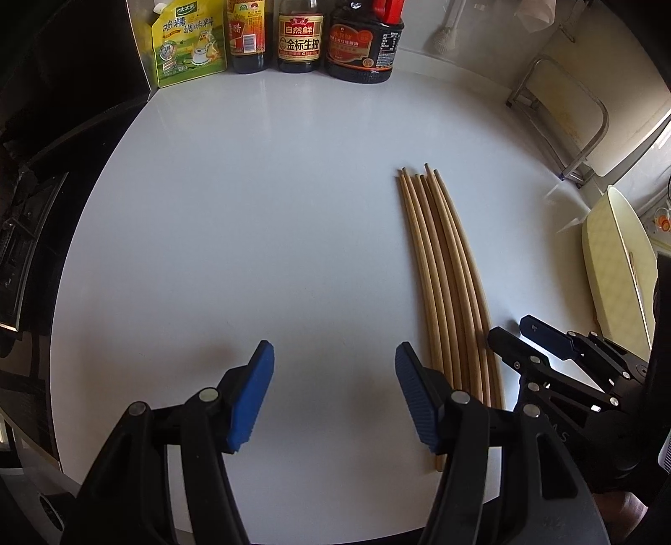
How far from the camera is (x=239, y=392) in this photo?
7.9 cm

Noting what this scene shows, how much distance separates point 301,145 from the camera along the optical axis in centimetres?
21.6

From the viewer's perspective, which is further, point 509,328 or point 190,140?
point 190,140

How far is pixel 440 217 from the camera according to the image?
0.638 feet

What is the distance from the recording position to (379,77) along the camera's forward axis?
0.28m

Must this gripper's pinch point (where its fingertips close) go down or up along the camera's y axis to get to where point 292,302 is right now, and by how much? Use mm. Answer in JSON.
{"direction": "up", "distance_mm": 21}

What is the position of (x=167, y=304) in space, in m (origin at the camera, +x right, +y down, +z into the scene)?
(-0.117, 0.017, 0.152)

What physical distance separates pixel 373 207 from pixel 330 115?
13.4 cm

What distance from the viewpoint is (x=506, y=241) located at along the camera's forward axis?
8.08 inches

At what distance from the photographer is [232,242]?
17.3 centimetres

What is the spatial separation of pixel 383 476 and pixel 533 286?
208 mm

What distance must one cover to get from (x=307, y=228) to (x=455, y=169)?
173 mm

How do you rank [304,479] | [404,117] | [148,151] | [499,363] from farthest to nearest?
[404,117] > [148,151] > [499,363] > [304,479]

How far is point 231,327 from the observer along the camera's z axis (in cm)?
15.3

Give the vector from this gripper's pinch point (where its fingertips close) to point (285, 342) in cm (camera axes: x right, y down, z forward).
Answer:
(-3.0, 0.3, 2.3)

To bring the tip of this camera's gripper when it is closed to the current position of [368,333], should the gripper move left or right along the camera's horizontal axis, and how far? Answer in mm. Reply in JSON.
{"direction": "right", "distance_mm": 22}

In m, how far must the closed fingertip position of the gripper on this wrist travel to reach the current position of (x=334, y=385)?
0.03

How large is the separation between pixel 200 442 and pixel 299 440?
0.314 ft

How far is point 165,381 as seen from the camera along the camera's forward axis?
0.437 ft

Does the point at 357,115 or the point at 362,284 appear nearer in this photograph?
the point at 362,284

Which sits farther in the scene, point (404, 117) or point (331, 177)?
point (404, 117)

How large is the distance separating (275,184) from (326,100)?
0.505ft

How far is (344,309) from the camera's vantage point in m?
0.17

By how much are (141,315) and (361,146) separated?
0.784ft

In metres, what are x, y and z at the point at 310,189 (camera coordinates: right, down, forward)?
(-0.019, -0.073, 0.197)

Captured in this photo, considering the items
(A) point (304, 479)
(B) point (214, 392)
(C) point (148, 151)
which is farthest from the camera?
(C) point (148, 151)

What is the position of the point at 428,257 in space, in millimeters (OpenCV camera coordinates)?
(70, -17, 182)
